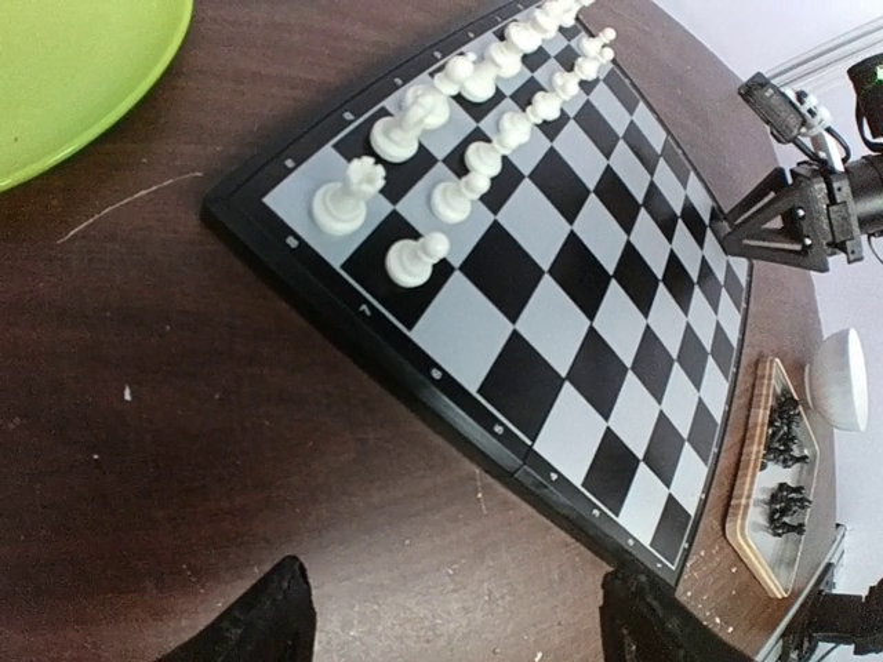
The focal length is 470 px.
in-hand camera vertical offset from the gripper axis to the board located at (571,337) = 10mm up
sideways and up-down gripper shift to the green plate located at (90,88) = 126mm left and 122mm up
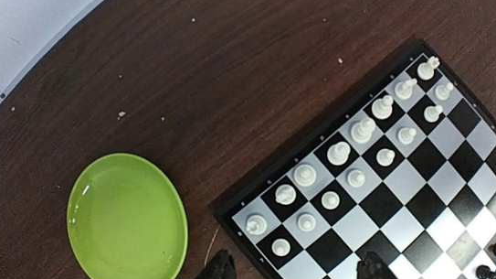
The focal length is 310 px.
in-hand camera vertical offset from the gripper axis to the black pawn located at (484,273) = 157mm down
